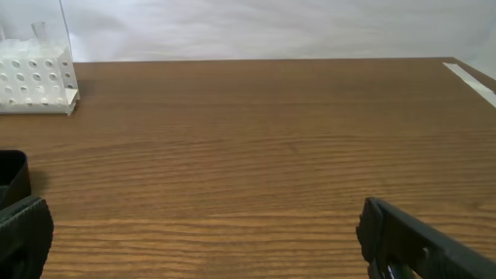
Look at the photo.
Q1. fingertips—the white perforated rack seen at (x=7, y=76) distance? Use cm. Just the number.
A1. 42.3

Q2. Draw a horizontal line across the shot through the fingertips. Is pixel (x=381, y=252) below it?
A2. yes

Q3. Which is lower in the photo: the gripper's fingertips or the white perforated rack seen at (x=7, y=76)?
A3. the gripper's fingertips

